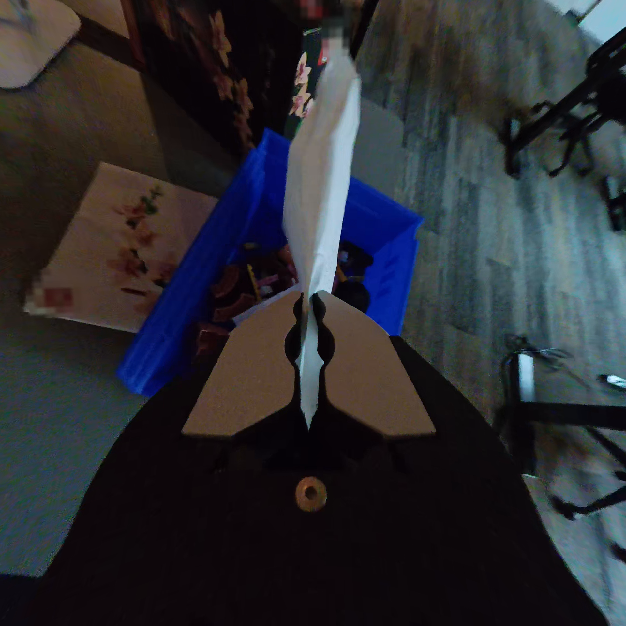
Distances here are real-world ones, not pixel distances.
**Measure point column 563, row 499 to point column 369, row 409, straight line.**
181 cm.

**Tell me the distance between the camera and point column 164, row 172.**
34 cm.

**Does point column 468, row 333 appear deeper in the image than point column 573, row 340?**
No.

